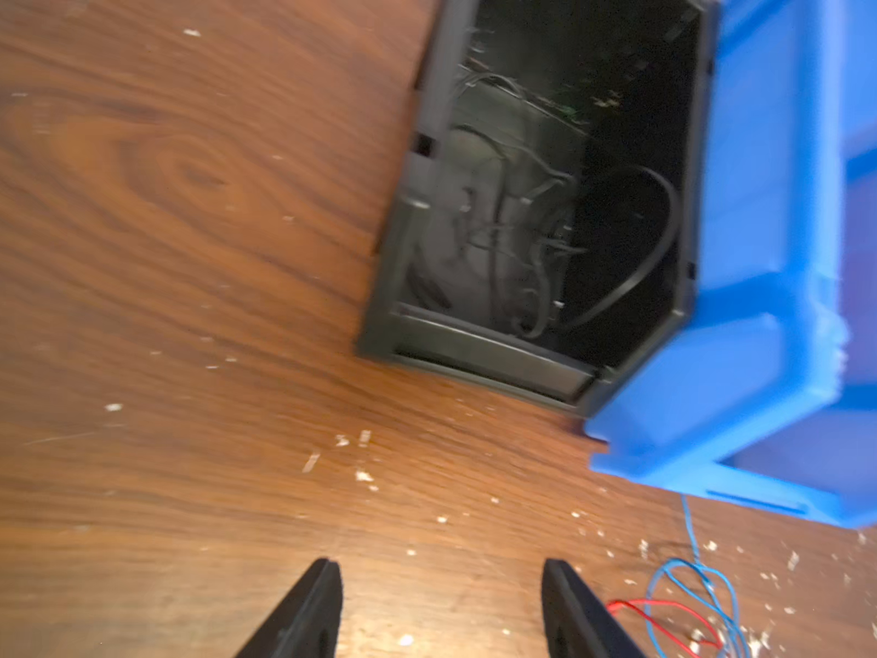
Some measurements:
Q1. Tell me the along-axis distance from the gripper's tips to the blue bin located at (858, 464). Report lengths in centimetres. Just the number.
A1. 8.7

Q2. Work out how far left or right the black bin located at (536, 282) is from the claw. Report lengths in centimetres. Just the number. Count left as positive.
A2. -5.8

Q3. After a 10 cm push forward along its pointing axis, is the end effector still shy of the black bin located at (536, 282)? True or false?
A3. true

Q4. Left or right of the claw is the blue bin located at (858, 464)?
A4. right

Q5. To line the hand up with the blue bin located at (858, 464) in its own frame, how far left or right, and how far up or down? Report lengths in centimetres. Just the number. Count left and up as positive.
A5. (-22.2, -4.5)

